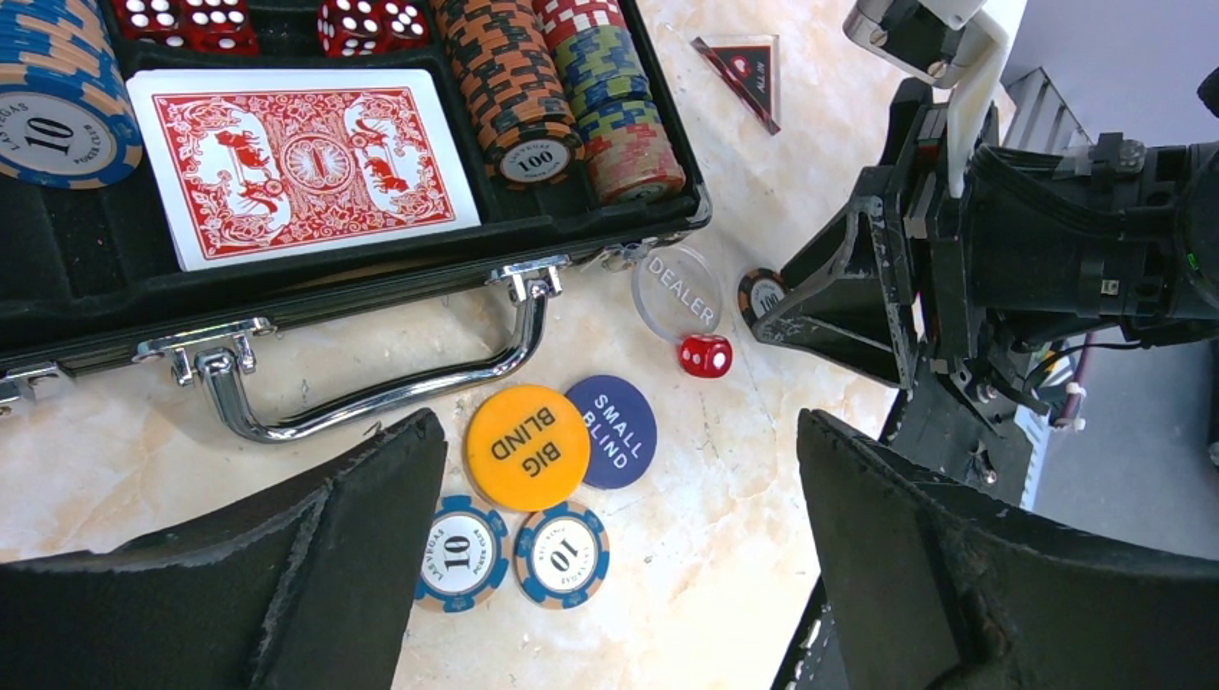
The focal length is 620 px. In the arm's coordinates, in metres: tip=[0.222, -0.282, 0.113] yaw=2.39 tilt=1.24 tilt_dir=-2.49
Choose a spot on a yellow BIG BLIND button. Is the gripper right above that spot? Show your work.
Yellow BIG BLIND button: pixel (526, 437)
Where the gripper would land: (499, 472)
Error right in the image ≈ 0.010 m
Error up in the image ≈ 0.015 m
Image right, in the arm's axes = (cos(yaw), sin(yaw)) = (cos(2.39), sin(2.39)) = (-0.731, 0.683)
Image up, in the arm's axes = (-sin(yaw), cos(yaw)) = (-0.683, -0.731)
Move = error right × image right + error up × image up = 0.010 × (-0.731, 0.683) + 0.015 × (-0.683, -0.731) = (-0.018, -0.004) m
Target = tip + move = (0.222, -0.282) + (-0.018, -0.004) = (0.204, -0.286) m
Distance to move = √((-0.018)² + (-0.004)²) = 0.018 m
Lined up (within 0.02 m)? 0.018 < 0.02, so yes
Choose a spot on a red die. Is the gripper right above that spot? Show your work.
Red die: pixel (705, 352)
Where the gripper would land: (499, 472)
Error right in the image ≈ 0.088 m
Error up in the image ≈ 0.058 m
Image right, in the arm's axes = (cos(yaw), sin(yaw)) = (cos(2.39), sin(2.39)) = (-0.731, 0.683)
Image up, in the arm's axes = (-sin(yaw), cos(yaw)) = (-0.683, -0.731)
Move = error right × image right + error up × image up = 0.088 × (-0.731, 0.683) + 0.058 × (-0.683, -0.731) = (-0.104, 0.018) m
Target = tip + move = (0.222, -0.282) + (-0.104, 0.018) = (0.118, -0.264) m
Distance to move = √((-0.104)² + 0.018²) = 0.106 m
Lined up (within 0.02 m)? 0.106 ≥ 0.02, so no
